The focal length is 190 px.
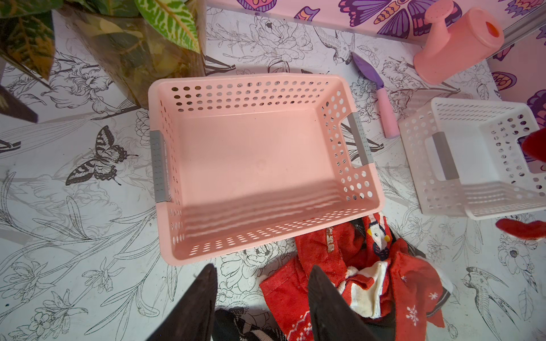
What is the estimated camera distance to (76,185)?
0.263 meters

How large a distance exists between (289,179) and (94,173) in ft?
0.950

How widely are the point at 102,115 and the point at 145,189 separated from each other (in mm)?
128

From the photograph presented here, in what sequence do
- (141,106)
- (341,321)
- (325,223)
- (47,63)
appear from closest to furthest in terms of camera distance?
(341,321) < (47,63) < (325,223) < (141,106)

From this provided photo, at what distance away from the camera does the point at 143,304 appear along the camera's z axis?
24.9cm

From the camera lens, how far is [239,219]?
11.73 inches

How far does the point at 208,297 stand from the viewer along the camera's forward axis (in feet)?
0.262

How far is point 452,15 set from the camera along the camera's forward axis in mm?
491

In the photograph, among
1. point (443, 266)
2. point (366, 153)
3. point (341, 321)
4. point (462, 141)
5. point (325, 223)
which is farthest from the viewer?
point (462, 141)

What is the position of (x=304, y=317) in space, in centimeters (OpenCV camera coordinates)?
(5.6, 19.0, 25.8)

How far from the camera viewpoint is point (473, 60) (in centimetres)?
42.4

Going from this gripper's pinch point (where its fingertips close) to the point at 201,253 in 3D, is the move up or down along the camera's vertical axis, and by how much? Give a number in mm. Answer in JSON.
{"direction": "down", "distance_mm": 39}

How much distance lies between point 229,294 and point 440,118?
21.50 inches

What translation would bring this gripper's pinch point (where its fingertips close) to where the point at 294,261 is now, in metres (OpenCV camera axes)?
(0.046, 0.083, 0.195)

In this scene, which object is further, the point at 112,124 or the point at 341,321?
the point at 112,124

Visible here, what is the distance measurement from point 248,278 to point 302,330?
0.305 feet

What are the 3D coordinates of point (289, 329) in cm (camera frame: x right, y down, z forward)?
(3.2, 19.3, 24.3)

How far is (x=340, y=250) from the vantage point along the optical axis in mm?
281

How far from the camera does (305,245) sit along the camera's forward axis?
279 millimetres

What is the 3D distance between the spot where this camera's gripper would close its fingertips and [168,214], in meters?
0.155

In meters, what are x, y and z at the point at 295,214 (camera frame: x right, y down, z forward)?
(0.053, 0.073, 0.318)

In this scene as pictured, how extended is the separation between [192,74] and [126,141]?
0.455 feet

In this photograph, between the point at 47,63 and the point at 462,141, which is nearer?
the point at 47,63

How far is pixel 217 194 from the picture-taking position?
300mm

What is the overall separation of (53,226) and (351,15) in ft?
2.249

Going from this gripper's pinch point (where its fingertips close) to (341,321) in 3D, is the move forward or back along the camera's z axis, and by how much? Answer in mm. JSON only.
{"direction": "back", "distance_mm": 35}

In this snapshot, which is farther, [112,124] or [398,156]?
[398,156]
